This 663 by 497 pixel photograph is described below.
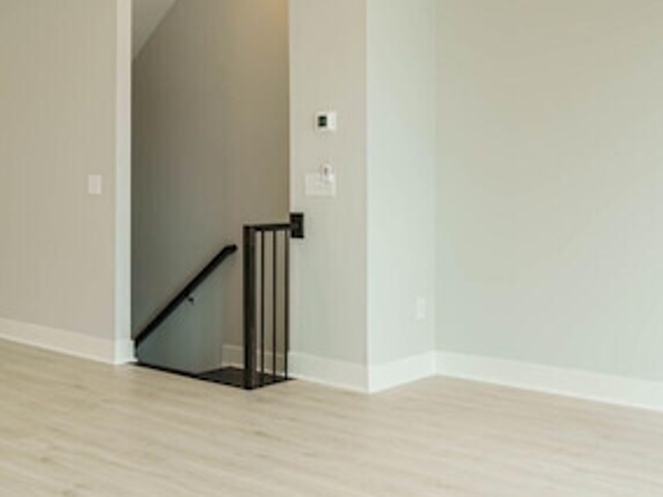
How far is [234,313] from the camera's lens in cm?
680

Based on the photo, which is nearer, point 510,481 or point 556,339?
point 510,481

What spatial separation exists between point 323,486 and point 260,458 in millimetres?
415

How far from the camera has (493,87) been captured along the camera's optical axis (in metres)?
5.43

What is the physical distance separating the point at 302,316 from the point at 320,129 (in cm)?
109

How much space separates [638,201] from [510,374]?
1.19 meters

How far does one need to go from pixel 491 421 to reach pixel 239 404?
1249 mm

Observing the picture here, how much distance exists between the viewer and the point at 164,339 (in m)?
7.41

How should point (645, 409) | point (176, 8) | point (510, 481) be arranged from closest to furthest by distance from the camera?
1. point (510, 481)
2. point (645, 409)
3. point (176, 8)

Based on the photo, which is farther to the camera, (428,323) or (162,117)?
(162,117)

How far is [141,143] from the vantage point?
742 centimetres

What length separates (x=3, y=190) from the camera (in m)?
6.53

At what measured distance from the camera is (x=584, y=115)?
5134mm

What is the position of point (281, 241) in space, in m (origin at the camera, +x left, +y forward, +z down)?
(0.34, 6.13, -0.05)

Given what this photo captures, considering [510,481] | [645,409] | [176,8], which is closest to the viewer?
[510,481]

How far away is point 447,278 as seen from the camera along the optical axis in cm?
568

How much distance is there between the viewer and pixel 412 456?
13.4 feet

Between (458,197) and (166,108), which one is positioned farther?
(166,108)

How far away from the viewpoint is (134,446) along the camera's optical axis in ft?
13.4

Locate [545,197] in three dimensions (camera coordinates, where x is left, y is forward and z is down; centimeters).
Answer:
(-114, 529, -29)

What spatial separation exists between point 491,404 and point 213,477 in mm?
1834

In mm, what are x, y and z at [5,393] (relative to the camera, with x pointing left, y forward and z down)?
(1789, 4944, 803)

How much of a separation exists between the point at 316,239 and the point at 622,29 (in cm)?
195
